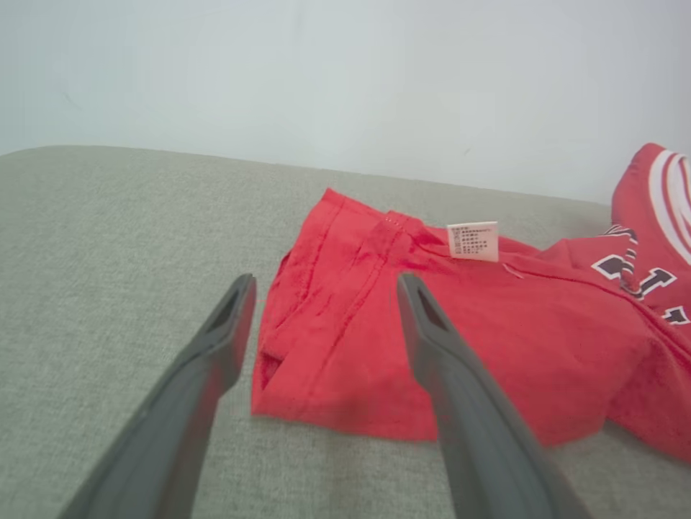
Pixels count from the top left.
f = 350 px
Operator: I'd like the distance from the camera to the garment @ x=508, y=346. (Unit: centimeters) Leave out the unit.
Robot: 16.6
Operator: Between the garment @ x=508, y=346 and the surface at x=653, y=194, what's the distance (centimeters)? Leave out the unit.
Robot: 22.2
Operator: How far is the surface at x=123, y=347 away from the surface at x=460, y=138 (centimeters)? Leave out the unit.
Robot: 53.4
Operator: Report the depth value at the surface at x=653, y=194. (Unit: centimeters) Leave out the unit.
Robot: 28.2
